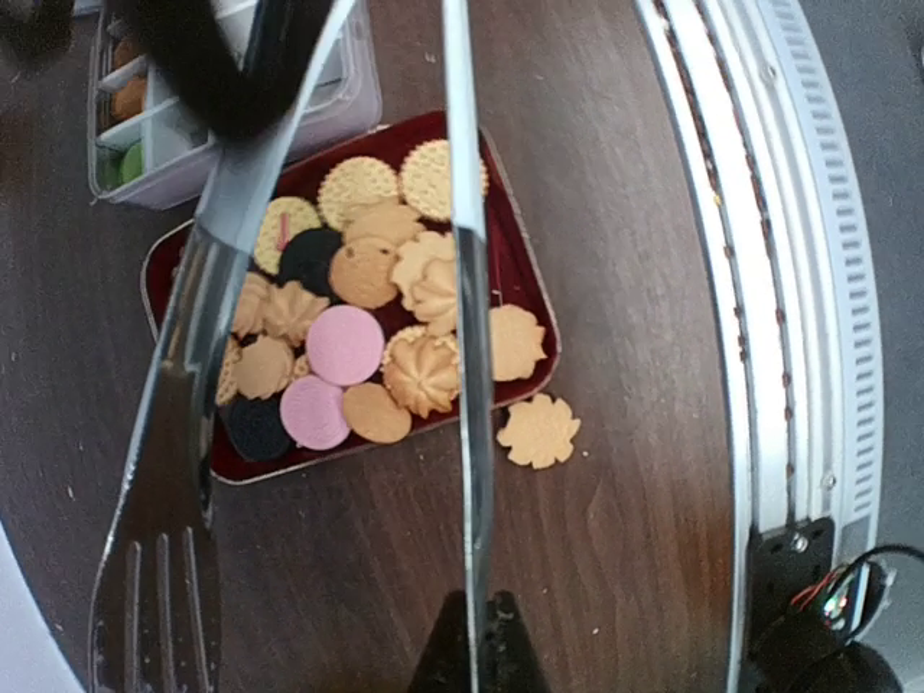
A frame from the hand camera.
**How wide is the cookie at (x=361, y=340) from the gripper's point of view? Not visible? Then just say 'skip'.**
43 millimeters

